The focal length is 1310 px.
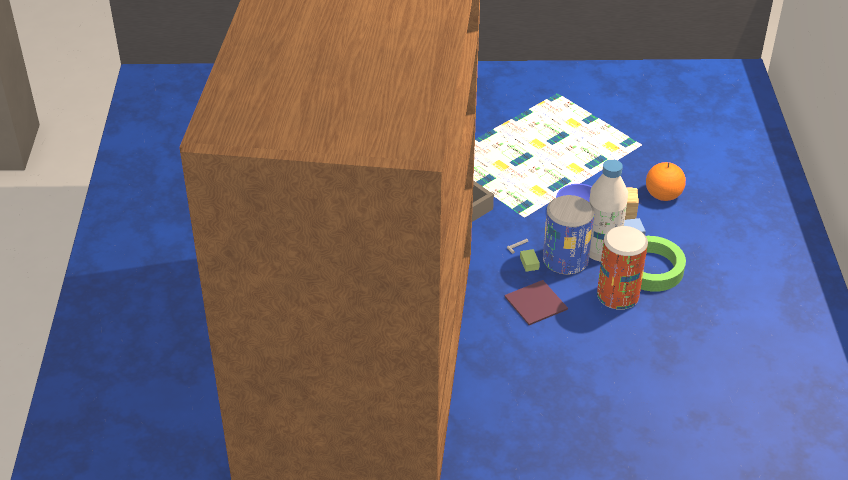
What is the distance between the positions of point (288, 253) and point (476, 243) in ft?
2.37

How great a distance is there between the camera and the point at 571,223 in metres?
2.01

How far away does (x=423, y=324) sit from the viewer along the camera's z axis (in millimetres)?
1509

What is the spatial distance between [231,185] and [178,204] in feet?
2.74

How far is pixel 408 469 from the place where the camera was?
5.554ft

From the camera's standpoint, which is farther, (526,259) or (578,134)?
(578,134)

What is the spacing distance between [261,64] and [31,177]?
6.283ft

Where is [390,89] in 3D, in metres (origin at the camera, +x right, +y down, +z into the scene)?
(-0.037, -0.168, 1.462)

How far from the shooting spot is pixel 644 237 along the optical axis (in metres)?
1.97

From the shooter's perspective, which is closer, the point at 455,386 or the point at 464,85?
the point at 464,85

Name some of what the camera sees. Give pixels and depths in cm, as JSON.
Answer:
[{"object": "block", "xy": [529, 260], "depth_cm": 208.8}]

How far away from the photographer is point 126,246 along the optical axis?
2.13 metres

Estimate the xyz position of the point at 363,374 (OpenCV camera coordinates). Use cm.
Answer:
(-7.3, 16.3, 157.9)

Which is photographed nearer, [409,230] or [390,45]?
[409,230]

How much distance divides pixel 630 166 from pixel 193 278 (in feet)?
2.56

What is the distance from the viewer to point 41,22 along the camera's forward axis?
376.1cm

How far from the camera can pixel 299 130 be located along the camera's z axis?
4.612 ft

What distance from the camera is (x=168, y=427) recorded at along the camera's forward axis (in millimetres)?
1851
